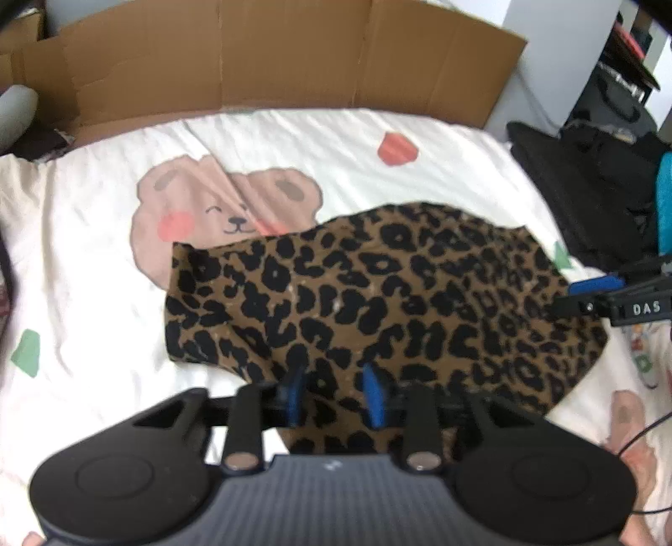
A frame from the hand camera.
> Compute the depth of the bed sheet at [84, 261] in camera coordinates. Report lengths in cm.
The bed sheet at [84, 261] sits about 21.3 cm away.
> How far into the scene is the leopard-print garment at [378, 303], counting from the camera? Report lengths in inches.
7.8 in from the camera.
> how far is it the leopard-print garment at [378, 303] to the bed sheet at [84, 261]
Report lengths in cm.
~26.6 cm
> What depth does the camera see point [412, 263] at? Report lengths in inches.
It's roughly 8.4 in from the lens.
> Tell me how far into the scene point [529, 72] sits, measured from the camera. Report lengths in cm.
33.8 cm from the camera.
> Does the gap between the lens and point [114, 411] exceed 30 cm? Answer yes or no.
No.
